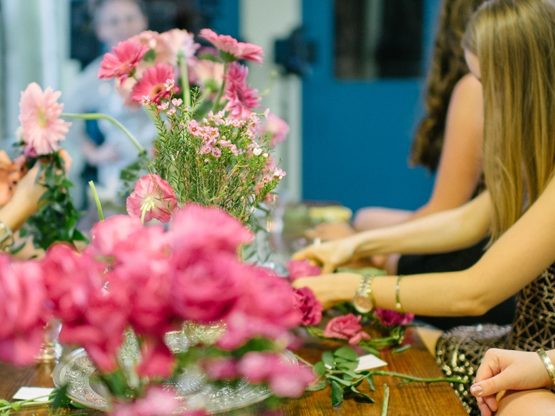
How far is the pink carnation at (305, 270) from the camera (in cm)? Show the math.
Opposite edges: (288, 275), (320, 268)
Real size ≈ 7.2 cm
Size in the image = sqrt((320 - 288)^2 + (275 - 268)^2) = 33 px
Focal length ≈ 770 px
Depth = focal length * real size / size in the image = 770 * 7.2 / 33 = 168.0 cm
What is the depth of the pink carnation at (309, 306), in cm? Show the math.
Opposite edges: (305, 287), (312, 325)
Real size ≈ 7.5 cm
Size in the image = sqrt((312 - 305)^2 + (325 - 287)^2) = 39 px
Depth = focal length * real size / size in the image = 770 * 7.5 / 39 = 148.1 cm
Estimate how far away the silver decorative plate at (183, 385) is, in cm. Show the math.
Opposite edges: (57, 364), (266, 398)
Real size ≈ 34.1 cm
Size in the image = sqrt((266 - 57)^2 + (398 - 364)^2) = 212 px
Depth = focal length * real size / size in the image = 770 * 34.1 / 212 = 123.9 cm
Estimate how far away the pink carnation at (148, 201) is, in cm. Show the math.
Opposite edges: (126, 201), (177, 201)
Real size ≈ 8.5 cm
Size in the image = 177 - 126 = 51 px
Depth = focal length * real size / size in the image = 770 * 8.5 / 51 = 128.3 cm
